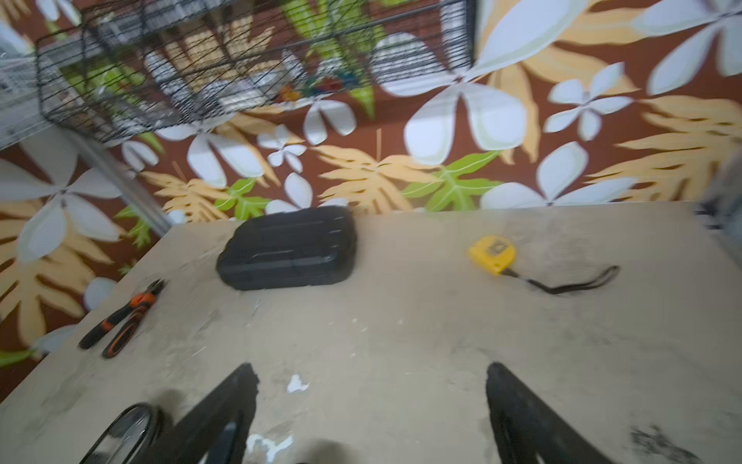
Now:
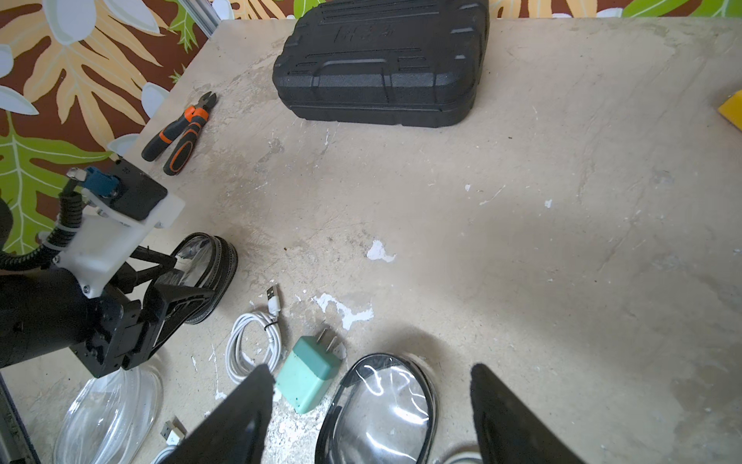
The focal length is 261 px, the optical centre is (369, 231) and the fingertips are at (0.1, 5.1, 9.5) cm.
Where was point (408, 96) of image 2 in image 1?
[309, 270]
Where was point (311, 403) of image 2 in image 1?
out of view
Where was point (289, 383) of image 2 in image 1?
out of view
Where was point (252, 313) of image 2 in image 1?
out of view
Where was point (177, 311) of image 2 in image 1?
out of view
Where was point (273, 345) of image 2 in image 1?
out of view
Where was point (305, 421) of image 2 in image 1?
out of view
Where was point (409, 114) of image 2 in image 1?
[313, 278]
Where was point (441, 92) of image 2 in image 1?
[327, 266]
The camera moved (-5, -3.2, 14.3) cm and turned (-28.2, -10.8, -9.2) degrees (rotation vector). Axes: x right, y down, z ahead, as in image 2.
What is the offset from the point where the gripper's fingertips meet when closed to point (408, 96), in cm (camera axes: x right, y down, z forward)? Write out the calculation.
In image 1: (309, 270)
Lens distortion: small
Without the rotation = (309, 270) rotated by (28.2, 10.8, 9.2) degrees = (363, 132)
Parallax in x = 363 − 408 = -45 px
Pixels from centre = 363 − 369 = -6 px
Depth = (focal length × move right − pixels from centre × move ahead) ÷ parallax = (261 × (-5) − (-6) × 14.3) ÷ (-45) = (-1305 − (-85.8)) ÷ (-45) = -1219.2 ÷ (-45) = 27.1 cm
Right of the camera ≈ 4.1 cm
Down from the camera ≈ -13.0 cm
From the fingertips = (right, down, depth) − fingertips = (4.1, -13.0, 27.1) − (0.1, 5.1, 9.5) = (4.0, -18.1, 17.6) cm
Between the fingers? no
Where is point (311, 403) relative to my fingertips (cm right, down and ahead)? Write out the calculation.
In image 1: out of view, so can't triangulate
Depth by eye ≈ 22.3 cm
Right of the camera ≈ -4.9 cm
Down from the camera ≈ 13.8 cm
From the fingertips = (right, down, depth) − fingertips = (-4.9, 13.8, 22.3) − (0.1, 5.1, 9.5) = (-5.0, 8.7, 12.8) cm
Between the fingers? no
